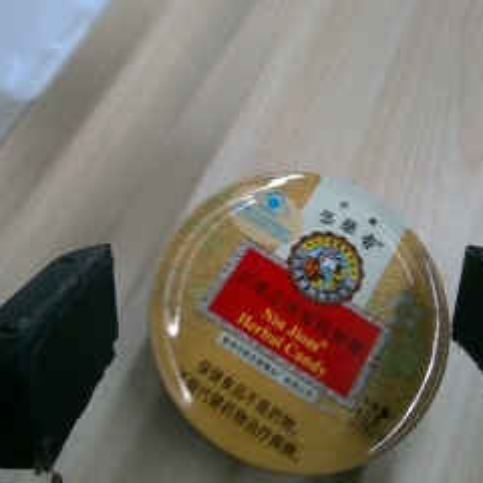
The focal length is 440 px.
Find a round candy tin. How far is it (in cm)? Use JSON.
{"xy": [298, 316], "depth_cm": 10.1}
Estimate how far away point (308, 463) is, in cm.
9.0
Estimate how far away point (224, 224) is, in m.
0.11
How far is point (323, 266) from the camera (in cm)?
10.5
